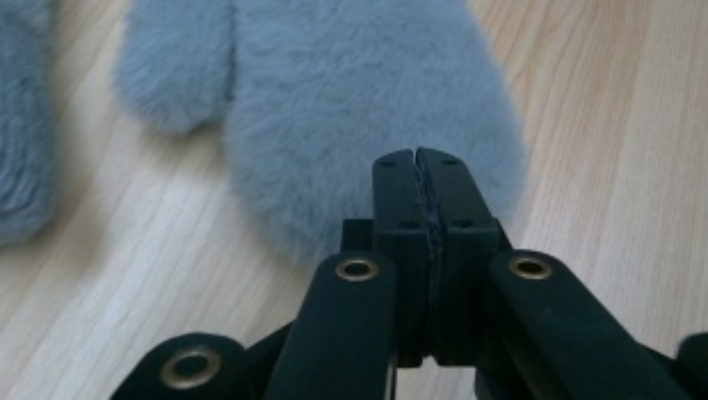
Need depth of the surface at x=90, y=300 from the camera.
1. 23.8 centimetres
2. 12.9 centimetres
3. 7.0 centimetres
2. 12.9 centimetres
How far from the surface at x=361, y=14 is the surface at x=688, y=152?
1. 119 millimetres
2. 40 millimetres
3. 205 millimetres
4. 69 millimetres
1. 119 millimetres
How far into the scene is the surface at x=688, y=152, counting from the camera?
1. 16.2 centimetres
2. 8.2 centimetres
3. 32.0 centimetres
1. 16.2 centimetres
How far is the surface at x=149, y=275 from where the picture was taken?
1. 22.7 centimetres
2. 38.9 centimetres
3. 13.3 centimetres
3. 13.3 centimetres
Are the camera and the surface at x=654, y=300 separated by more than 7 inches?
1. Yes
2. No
2. No
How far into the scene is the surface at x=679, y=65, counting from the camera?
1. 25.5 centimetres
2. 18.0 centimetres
2. 18.0 centimetres
